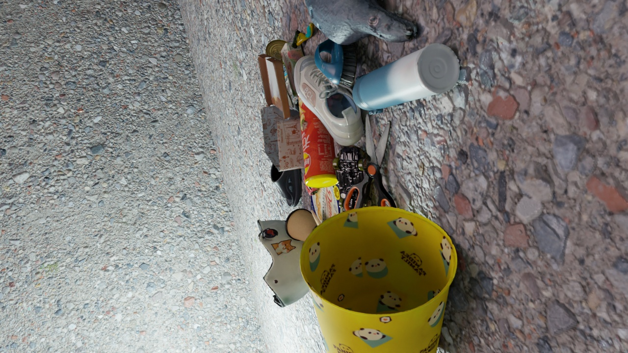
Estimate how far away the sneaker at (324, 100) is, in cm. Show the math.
Edge pixels: (297, 61), (361, 137)
Physical size parallel to the image plane ≈ 19.8 cm
Size in the image = √((361 - 297)² + (137 - 61)²) = 99 px
Focal length ≈ 450 px
Distance from the camera = focal length · physical size / size in the image = 450 · 19.8 / 99 = 90.0 cm
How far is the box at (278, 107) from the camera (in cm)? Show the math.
Edge pixels: (273, 57), (286, 170)
Physical size parallel to the image plane ≈ 27.7 cm
Size in the image = √((286 - 273)² + (170 - 57)²) = 114 px
Distance from the camera = focal length · physical size / size in the image = 450 · 27.7 / 114 = 109.3 cm
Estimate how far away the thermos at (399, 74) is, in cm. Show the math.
Edge pixels: (356, 105), (457, 58)
Physical size parallel to the image plane ≈ 16.7 cm
Size in the image = √((457 - 356)² + (105 - 58)²) = 111 px
Distance from the camera = focal length · physical size / size in the image = 450 · 16.7 / 111 = 67.7 cm
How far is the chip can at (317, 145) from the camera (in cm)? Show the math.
Edge pixels: (300, 98), (308, 188)
Physical size parallel to the image plane ≈ 19.2 cm
Size in the image = √((308 - 300)² + (188 - 98)²) = 90 px
Distance from the camera = focal length · physical size / size in the image = 450 · 19.2 / 90 = 96.0 cm
